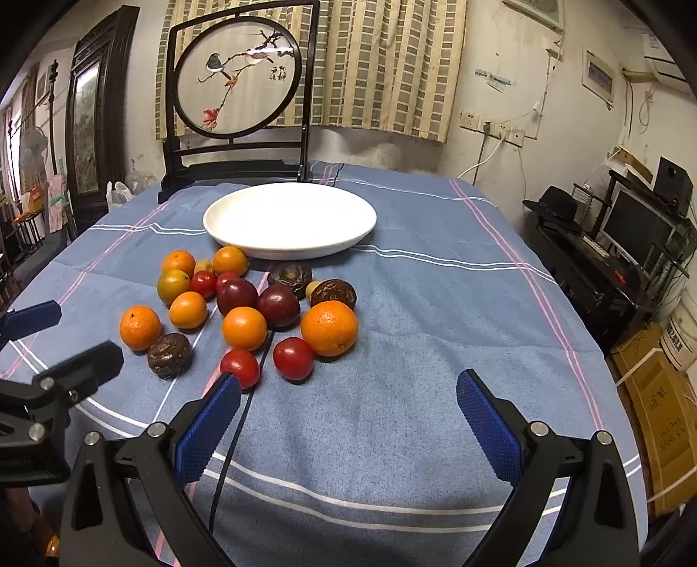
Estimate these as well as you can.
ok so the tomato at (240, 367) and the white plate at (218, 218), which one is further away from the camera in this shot the white plate
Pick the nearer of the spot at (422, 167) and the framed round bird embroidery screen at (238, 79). the framed round bird embroidery screen at (238, 79)
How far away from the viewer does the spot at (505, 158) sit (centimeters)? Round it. 100 centimeters
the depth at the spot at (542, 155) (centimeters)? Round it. 95 centimeters
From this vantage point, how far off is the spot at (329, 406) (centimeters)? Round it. 18 centimeters
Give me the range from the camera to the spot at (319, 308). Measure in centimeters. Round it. 21 centimeters
